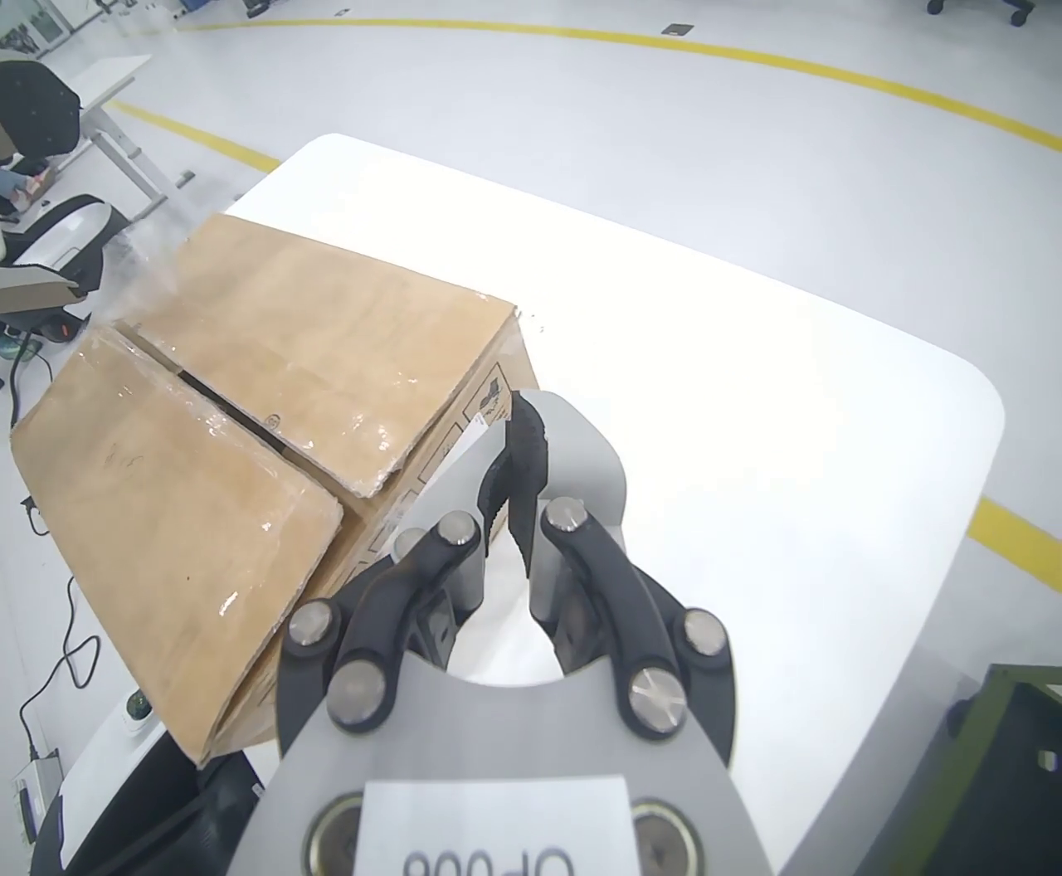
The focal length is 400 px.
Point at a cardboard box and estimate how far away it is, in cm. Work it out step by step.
Pixel: (230, 448)
Edges: (106, 630), (382, 263)
Span in the image = √((382 - 106)² + (630 - 263)²) = 459 px
True span ≈ 23.8 cm
Distance from the camera = focal length × true span / span in the image = 400 × 23.8 / 459 = 20.7 cm
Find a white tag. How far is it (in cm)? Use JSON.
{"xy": [551, 825], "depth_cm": 4.6}
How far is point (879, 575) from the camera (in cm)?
24.6
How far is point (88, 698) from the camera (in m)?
0.990
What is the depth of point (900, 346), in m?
0.302
